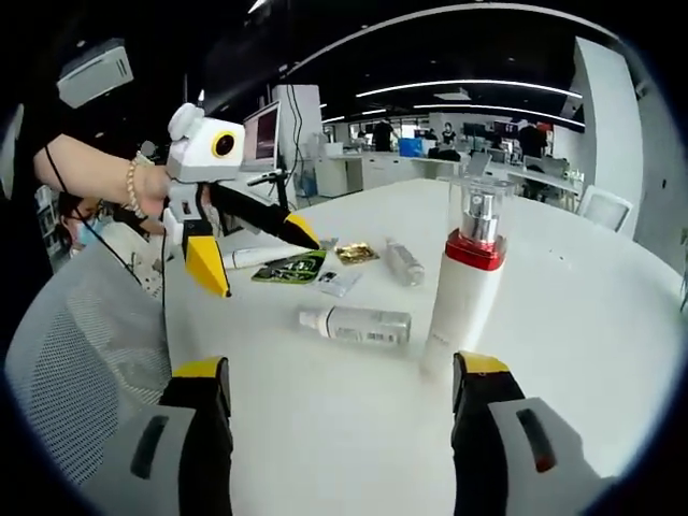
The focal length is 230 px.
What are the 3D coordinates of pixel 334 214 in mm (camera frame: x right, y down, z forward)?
(-17, -125, 627)

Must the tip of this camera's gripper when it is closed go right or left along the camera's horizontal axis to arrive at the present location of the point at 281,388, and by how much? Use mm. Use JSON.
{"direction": "left", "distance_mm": 67}

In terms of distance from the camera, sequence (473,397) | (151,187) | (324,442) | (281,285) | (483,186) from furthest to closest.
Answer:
(281,285)
(151,187)
(324,442)
(483,186)
(473,397)

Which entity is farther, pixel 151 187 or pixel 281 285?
pixel 281 285

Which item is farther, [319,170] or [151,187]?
[319,170]

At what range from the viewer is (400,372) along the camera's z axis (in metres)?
0.188

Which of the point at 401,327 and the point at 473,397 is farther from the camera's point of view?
the point at 401,327

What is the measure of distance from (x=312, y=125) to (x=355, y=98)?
147.3 cm

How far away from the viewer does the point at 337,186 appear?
3712 mm

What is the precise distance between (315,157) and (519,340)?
4.021 m

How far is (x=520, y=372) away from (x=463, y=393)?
0.157 m

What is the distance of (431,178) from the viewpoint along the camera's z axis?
2.565 metres

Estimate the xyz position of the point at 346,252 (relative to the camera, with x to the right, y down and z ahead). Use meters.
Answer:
(0.010, -0.013, 0.413)

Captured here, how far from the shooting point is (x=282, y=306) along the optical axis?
0.294 metres

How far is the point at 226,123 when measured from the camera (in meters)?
0.169

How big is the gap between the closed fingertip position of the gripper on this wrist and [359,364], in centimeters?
8.8

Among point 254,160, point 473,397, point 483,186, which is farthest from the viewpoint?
point 254,160

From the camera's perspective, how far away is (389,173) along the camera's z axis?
268.5 centimetres

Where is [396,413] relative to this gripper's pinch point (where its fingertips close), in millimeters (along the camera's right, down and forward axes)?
(34, 71, 24)

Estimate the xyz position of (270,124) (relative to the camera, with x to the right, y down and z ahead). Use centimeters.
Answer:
(-23.8, -45.5, 64.4)

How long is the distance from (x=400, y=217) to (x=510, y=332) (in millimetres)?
412

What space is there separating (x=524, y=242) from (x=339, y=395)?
477 mm

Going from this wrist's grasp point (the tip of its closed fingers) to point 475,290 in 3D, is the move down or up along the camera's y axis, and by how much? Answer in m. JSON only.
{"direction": "up", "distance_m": 0.036}

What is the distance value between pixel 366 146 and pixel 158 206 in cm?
474.9

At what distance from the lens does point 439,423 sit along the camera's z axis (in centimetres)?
13.5

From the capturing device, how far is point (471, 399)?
0.218 feet

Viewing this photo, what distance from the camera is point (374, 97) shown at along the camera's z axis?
438.4 cm
